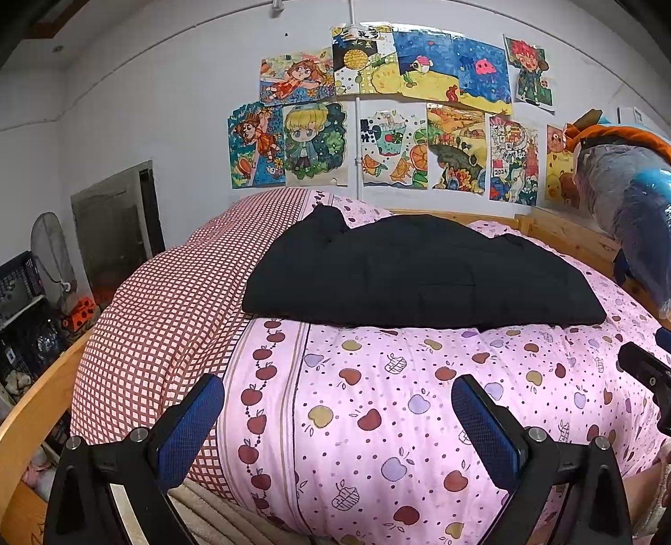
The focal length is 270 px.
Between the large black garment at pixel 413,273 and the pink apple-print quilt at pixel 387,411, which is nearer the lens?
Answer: pink apple-print quilt
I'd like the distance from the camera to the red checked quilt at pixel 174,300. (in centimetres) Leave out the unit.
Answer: 31.1
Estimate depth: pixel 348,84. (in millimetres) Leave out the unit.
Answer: 893
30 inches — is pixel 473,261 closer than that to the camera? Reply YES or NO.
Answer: YES
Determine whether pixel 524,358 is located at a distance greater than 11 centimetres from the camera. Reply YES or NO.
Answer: YES
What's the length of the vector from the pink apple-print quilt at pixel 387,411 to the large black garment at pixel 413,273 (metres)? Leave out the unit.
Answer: 0.155
